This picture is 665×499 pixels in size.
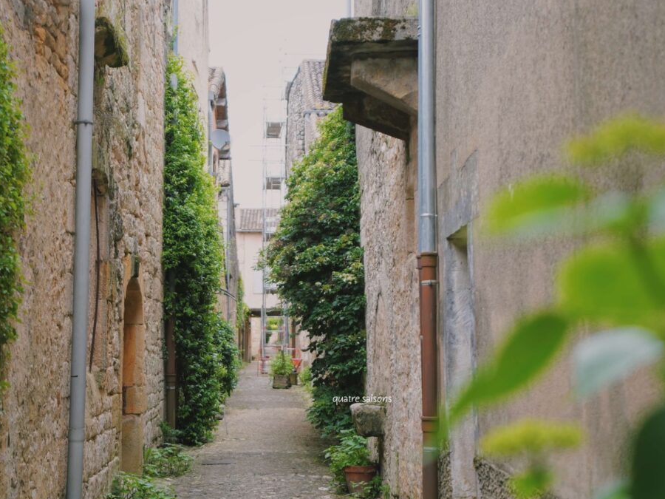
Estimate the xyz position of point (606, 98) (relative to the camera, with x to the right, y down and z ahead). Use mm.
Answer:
(747, -410, 2353)

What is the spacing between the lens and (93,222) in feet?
20.6

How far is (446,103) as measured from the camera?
4897mm

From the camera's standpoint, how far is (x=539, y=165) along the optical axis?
2997 mm

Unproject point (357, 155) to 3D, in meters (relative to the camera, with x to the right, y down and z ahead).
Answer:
(0.32, -1.20, 11.03)

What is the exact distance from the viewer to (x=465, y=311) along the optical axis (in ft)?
15.7

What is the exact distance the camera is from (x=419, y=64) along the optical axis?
5.29m

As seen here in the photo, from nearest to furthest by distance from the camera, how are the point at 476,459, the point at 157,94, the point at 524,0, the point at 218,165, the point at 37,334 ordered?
the point at 524,0 → the point at 476,459 → the point at 37,334 → the point at 157,94 → the point at 218,165

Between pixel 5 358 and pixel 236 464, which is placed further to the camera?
pixel 236 464

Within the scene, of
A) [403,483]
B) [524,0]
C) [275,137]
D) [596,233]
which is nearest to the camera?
[596,233]

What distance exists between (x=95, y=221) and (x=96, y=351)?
977 mm

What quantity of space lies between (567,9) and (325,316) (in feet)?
27.7

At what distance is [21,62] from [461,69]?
2.20 meters

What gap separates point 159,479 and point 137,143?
3464 mm

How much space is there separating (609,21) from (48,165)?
340cm

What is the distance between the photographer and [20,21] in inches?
168

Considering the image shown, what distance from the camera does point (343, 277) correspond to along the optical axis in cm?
1091

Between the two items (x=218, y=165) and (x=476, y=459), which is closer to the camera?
(x=476, y=459)

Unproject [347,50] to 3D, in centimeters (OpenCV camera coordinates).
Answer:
(10, -125, 543)

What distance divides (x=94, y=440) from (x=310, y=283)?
17.8ft

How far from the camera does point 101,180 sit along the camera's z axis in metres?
6.32

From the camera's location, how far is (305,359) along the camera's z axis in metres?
25.7

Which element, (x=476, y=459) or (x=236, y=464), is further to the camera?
(x=236, y=464)
